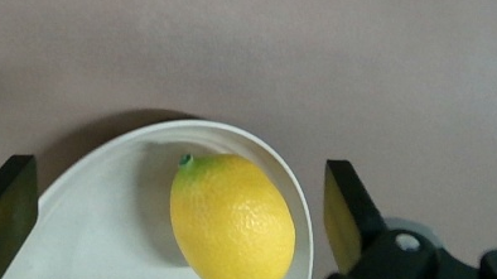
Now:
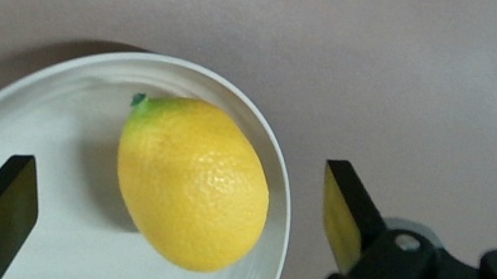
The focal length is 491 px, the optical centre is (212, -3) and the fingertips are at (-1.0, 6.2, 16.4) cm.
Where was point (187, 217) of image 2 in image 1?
[231, 255]
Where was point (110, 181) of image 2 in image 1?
[162, 225]
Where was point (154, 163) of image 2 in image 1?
[202, 212]
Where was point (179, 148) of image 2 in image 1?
[222, 199]
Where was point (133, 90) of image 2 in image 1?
[178, 149]
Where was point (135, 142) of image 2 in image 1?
[185, 195]
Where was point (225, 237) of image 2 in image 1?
[262, 270]
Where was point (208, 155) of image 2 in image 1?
[245, 204]
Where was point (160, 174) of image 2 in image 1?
[208, 221]
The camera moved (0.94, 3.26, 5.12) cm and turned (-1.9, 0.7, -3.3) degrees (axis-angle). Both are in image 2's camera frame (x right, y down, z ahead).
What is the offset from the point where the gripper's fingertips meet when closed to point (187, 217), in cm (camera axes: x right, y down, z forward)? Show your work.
Match in image 1: (231, 255)
Lens distortion: small
Without the rotation = (231, 255) rotated by (1.9, -0.7, 3.3) degrees = (211, 235)
Parallax in x = 211 − 187 = 24 px
Pixels from centre = 211 − 212 = -1 px
Depth = (focal length × move right − pixels from centre × move ahead) / parallax = (491 × 0.94 − (-1) × 5.12) / 24 = (461.54 − (-5.12)) / 24 = 466.66 / 24 = 19.4 cm
Right of the camera = (x − centre x) × depth / focal length = (187 − 212) × 19.4 / 491 = -1.0 cm
Down from the camera = (y − centre y) × depth / focal length = (217 − (-3)) × 19.4 / 491 = 8.7 cm
Offset = (right, down, depth) − fingertips = (-1.0, 8.7, 19.4) − (-1.0, 6.2, 16.4) = (0.0, 2.5, 3.0) cm
If I closed now, would that point be between the fingertips? no
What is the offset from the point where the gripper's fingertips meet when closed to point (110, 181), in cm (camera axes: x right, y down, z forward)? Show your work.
Match in image 1: (162, 225)
Lens distortion: small
Without the rotation = (162, 225) rotated by (1.9, -0.7, 3.3) degrees = (144, 202)
Parallax in x = 144 − 110 = 34 px
Pixels from centre = 144 − 212 = -68 px
Depth = (focal length × move right − pixels from centre × move ahead) / parallax = (491 × 0.94 − (-68) × 5.12) / 34 = (461.54 − (-348.16)) / 34 = 809.7 / 34 = 23.8 cm
Right of the camera = (x − centre x) × depth / focal length = (110 − 212) × 23.8 / 491 = -4.9 cm
Down from the camera = (y − centre y) × depth / focal length = (181 − (-3)) × 23.8 / 491 = 8.9 cm
Offset = (right, down, depth) − fingertips = (-4.9, 8.9, 23.8) − (-1.0, 6.2, 16.4) = (-3.9, 2.7, 7.4) cm
If I closed now, would that point be between the fingertips? no
